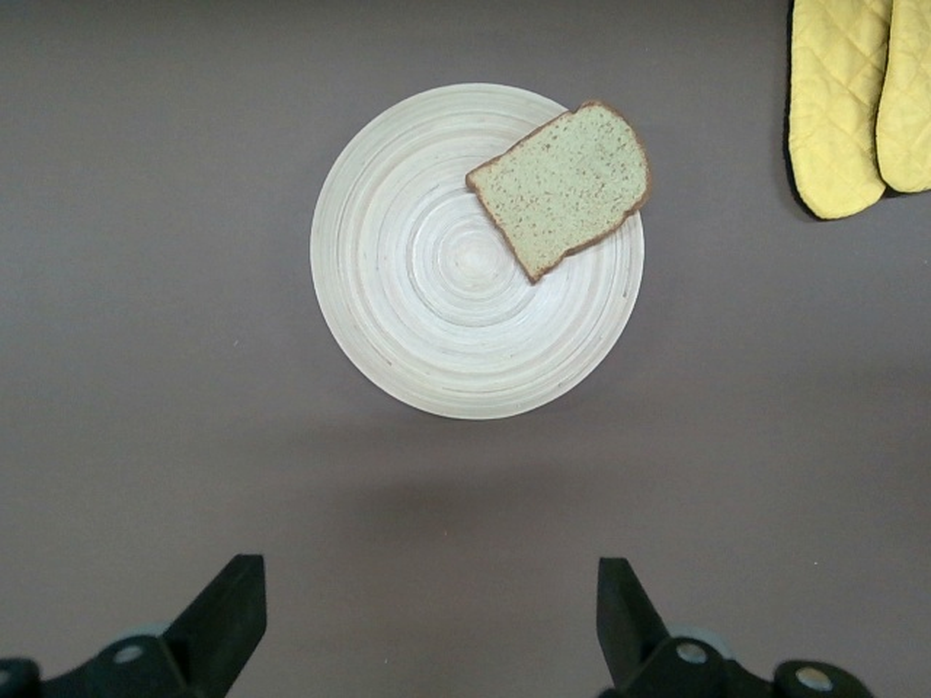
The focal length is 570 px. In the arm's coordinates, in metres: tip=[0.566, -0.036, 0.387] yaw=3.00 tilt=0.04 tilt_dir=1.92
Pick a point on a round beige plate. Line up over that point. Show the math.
Round beige plate: at (431, 306)
Spot straight below the gripper: (452, 372)
Error right in the image ≈ -0.018 m
Error up in the image ≈ 0.063 m
Image right, in the arm's axes = (cos(yaw), sin(yaw)) = (cos(3.00), sin(3.00)) = (-0.990, 0.141)
Image up, in the arm's axes = (-sin(yaw), cos(yaw)) = (-0.141, -0.990)
Move = error right × image right + error up × image up = -0.018 × (-0.990, 0.141) + 0.063 × (-0.141, -0.990) = (0.009, -0.065) m
Goal = tip + move = (0.566, -0.036) + (0.009, -0.065) = (0.575, -0.101) m
Length of the move = √(0.009² + (-0.065)²) = 0.066 m
Lined up already (within 0.02 m)? 0.066 ≥ 0.02, so no
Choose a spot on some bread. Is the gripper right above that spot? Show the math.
Bread: at (570, 182)
Spot straight below the gripper: (452, 372)
Error right in the image ≈ 0.109 m
Error up in the image ≈ 0.169 m
Image right, in the arm's axes = (cos(yaw), sin(yaw)) = (cos(3.00), sin(3.00)) = (-0.990, 0.141)
Image up, in the arm's axes = (-sin(yaw), cos(yaw)) = (-0.141, -0.990)
Move = error right × image right + error up × image up = 0.109 × (-0.990, 0.141) + 0.169 × (-0.141, -0.990) = (-0.132, -0.152) m
Goal = tip + move = (0.566, -0.036) + (-0.132, -0.152) = (0.434, -0.188) m
Length of the move = √((-0.132)² + (-0.152)²) = 0.201 m
Lined up (within 0.02 m)? 0.201 ≥ 0.02, so no
